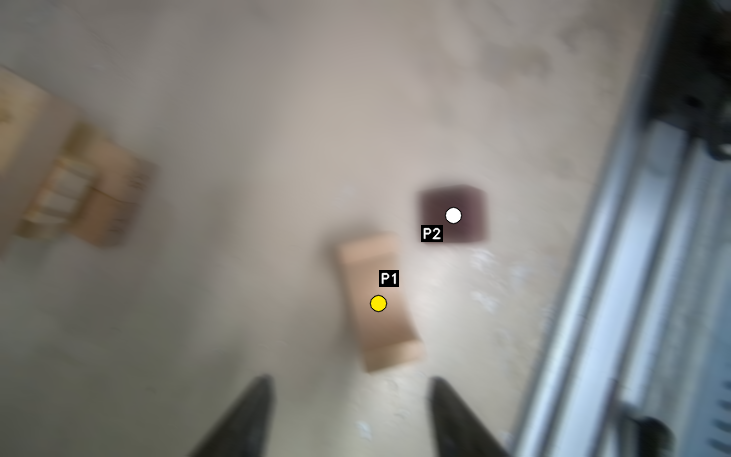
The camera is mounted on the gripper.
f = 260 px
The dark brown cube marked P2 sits 0.142 meters from the camera.
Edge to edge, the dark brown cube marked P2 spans 0.038 meters.
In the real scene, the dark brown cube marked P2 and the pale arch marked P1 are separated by 0.062 meters, point to point.
